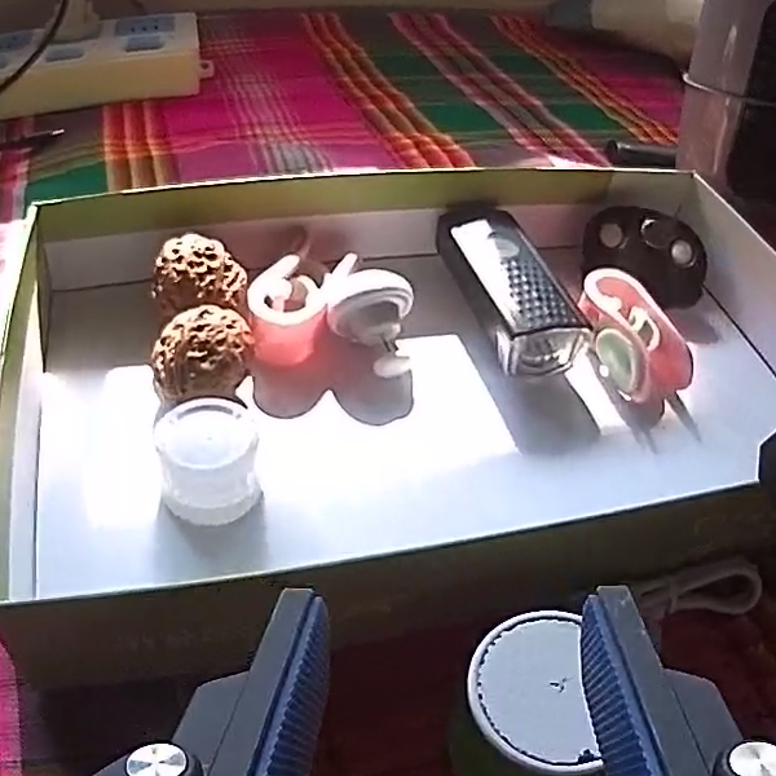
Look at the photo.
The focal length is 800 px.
[request] Which wording, farther from or closer to, turns 'the pink clip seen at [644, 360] is ___ the lens than the power strip' into a correct statement?
[reply] Closer to.
[request] Pushing the power strip over toward the pink clip: left or right, camera view?
[reply] Right.
[request] Suppose scene points in front of the lens get negative z values. Which object's z is the minimum of the two, the pink clip or the power strip?
[reply] The power strip.
[request] To bring the power strip toward the pink clip, should the gripper drag it rightward in the image?
[reply] Yes.
